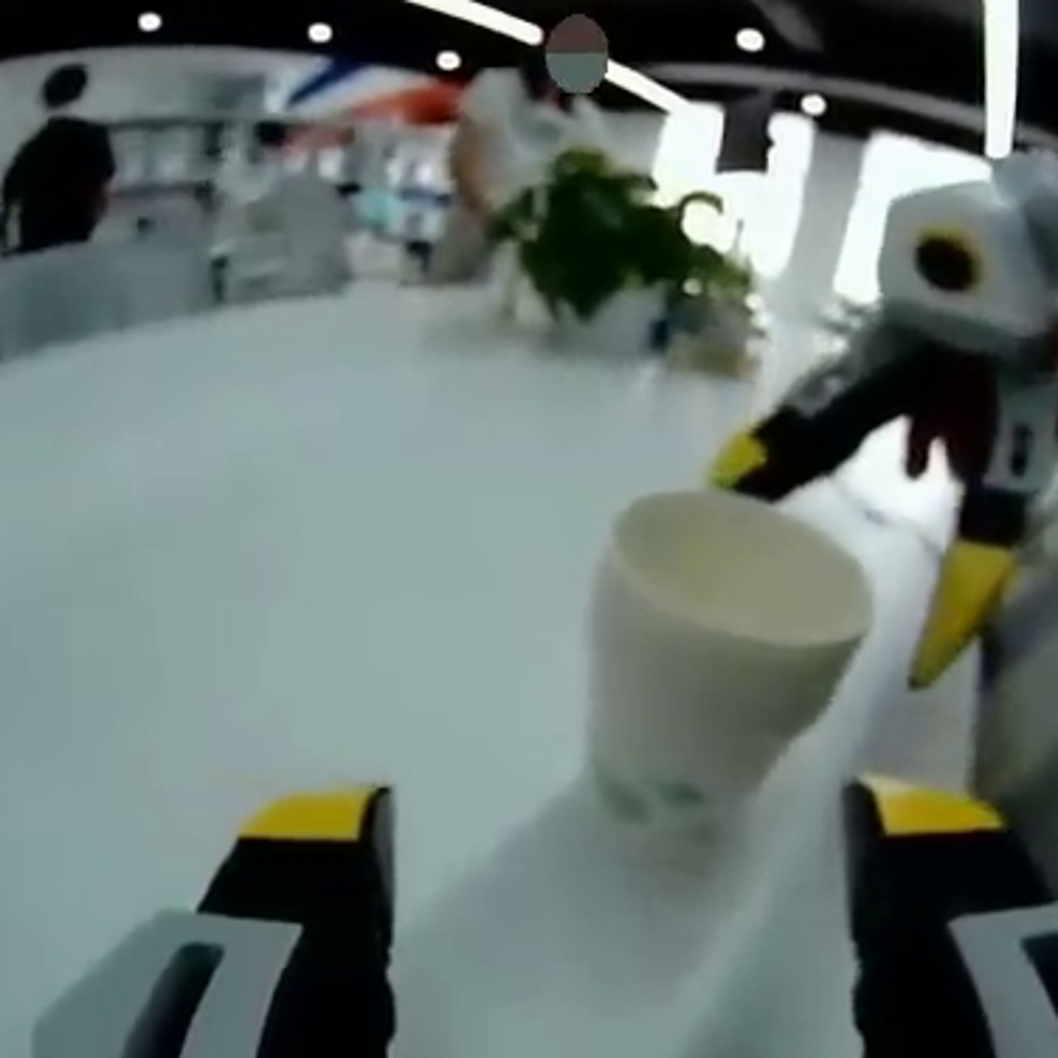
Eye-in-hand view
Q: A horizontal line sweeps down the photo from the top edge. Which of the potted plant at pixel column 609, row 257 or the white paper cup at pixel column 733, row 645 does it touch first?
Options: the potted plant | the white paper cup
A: the potted plant
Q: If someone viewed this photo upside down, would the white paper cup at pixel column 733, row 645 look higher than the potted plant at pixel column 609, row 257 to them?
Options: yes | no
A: yes
